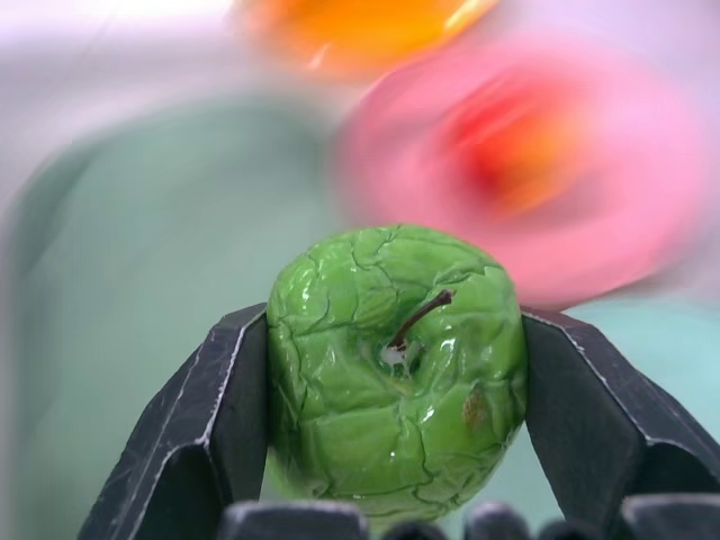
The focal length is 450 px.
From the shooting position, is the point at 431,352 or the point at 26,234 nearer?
the point at 431,352

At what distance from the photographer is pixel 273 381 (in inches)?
3.28

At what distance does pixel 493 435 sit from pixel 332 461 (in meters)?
0.03

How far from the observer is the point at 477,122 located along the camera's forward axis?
282 mm

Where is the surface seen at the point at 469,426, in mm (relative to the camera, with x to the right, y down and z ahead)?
(20, 27, 77)

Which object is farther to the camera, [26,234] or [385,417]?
[26,234]

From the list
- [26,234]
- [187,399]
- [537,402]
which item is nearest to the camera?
[187,399]

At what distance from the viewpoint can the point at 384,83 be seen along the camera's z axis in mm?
291

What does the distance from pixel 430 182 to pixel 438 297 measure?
7.49 inches

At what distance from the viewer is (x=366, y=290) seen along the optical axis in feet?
0.28

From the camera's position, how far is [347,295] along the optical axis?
0.276 ft

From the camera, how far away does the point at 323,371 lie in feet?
0.26

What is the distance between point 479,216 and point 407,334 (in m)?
0.18

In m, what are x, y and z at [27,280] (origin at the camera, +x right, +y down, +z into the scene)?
(-0.184, 0.006, 0.248)

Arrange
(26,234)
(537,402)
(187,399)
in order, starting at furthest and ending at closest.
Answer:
(26,234), (537,402), (187,399)

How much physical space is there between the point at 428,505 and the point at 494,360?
0.03 m

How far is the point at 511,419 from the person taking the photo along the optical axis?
3.20 inches

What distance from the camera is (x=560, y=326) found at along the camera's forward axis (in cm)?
7.7

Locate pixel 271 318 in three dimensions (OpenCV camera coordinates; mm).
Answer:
(-16, 10, 88)

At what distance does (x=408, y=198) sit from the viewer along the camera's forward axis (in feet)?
0.85

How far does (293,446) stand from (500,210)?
0.688 ft

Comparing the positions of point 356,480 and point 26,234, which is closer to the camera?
point 356,480

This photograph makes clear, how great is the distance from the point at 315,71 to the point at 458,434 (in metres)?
0.31
